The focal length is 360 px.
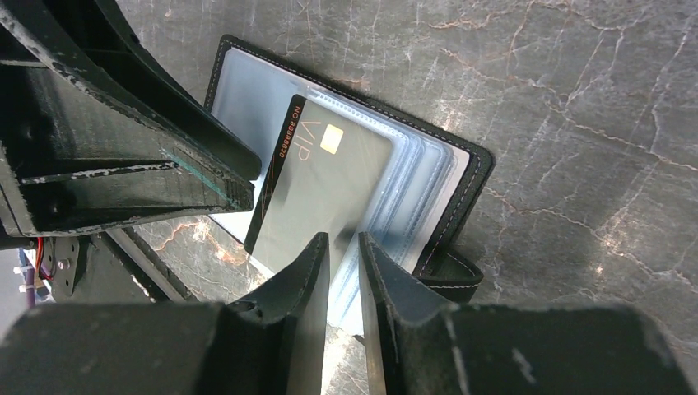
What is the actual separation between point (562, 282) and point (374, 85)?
0.107 m

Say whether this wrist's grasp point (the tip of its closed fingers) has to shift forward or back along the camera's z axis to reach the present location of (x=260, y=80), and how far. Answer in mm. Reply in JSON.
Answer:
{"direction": "forward", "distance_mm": 30}

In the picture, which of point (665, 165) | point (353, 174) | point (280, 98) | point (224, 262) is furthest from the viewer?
point (224, 262)

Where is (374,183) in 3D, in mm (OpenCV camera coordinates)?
(11, -7, 146)

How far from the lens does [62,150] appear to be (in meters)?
0.131

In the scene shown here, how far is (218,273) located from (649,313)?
0.212 m

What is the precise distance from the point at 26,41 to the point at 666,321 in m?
0.212

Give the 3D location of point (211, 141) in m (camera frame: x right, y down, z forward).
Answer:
(-0.066, -0.028, 0.174)

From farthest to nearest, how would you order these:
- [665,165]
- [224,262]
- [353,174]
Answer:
[224,262], [353,174], [665,165]

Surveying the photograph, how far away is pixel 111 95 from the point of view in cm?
12.1

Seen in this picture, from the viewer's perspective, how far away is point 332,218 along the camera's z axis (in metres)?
0.158

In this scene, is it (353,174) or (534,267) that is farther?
(353,174)

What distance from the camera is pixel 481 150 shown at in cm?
13.3

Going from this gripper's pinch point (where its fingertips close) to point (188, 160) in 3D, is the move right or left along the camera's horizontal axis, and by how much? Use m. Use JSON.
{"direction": "left", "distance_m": 0.062}

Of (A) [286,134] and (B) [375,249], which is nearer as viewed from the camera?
(B) [375,249]

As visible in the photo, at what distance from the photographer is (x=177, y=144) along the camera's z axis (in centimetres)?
13.7

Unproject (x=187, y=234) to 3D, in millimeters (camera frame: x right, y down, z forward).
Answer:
(-109, 24, 241)

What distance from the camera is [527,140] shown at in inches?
4.97

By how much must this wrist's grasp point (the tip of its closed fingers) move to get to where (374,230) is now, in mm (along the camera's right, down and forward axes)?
(12, -4, 1)

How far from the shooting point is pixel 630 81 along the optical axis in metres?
0.110

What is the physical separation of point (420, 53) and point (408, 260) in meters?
0.085

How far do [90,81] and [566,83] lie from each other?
0.159 m

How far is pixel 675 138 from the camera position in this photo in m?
0.105

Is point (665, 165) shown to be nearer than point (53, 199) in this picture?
Yes

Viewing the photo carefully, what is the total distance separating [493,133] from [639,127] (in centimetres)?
4.3

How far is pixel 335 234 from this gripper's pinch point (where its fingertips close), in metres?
0.010

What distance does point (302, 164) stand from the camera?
16.1 cm
